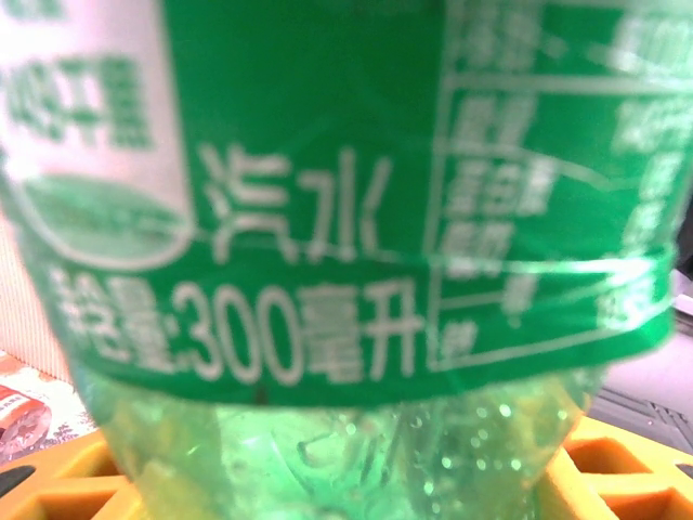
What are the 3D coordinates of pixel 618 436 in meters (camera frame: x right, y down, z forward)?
(0.044, 0.028, 0.067)

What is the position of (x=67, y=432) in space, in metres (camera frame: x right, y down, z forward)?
(-0.258, 0.162, 0.397)

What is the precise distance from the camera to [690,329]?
2.641ft

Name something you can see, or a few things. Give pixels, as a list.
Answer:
- green label (325, 217)

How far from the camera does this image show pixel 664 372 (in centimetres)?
83.4

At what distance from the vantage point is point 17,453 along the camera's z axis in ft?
1.128

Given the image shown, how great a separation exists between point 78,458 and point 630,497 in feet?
0.258

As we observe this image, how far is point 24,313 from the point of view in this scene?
15.78 inches

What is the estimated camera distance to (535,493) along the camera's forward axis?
0.056 metres

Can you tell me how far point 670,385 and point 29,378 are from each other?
1.058 metres

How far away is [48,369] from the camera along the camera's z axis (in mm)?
432

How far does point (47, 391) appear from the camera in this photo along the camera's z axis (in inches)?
16.64

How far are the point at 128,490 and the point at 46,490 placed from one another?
11mm

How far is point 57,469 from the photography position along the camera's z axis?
0.064m
